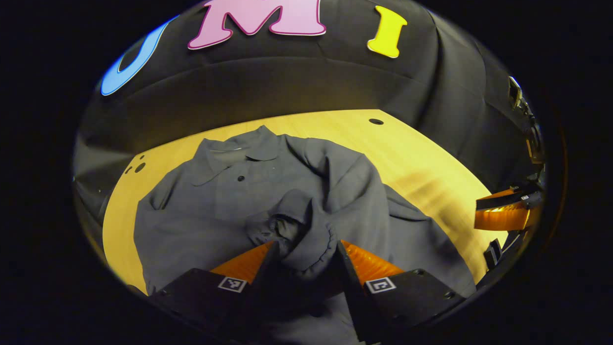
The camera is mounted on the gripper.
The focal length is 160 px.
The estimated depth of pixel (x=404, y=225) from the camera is 192 millimeters.
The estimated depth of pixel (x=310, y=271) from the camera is 110 millimeters.
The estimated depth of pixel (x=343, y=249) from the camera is 112 millimeters.
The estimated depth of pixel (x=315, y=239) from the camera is 129 millimeters.
